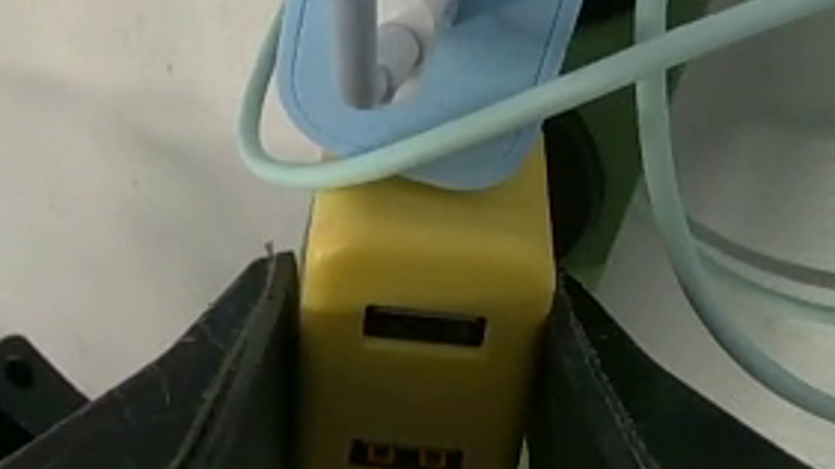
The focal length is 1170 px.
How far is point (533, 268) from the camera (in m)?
0.122
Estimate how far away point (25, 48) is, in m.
0.420
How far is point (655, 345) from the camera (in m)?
0.222
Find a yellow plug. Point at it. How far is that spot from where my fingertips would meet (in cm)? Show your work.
Where the fingertips would meet: at (417, 293), depth ≈ 14.9 cm
Yellow plug: at (426, 283), depth ≈ 12.1 cm
Forward = object depth - fingertip depth = 12.1 - 14.9 = -2.8 cm
Right of the fingertips ≈ 0.1 cm
Down from the fingertips ≈ -0.4 cm
Straight-line distance = sqrt(forward^2 + right^2 + down^2) = sqrt((-2.8)^2 + 0.1^2 + (-0.4)^2) = 2.8 cm
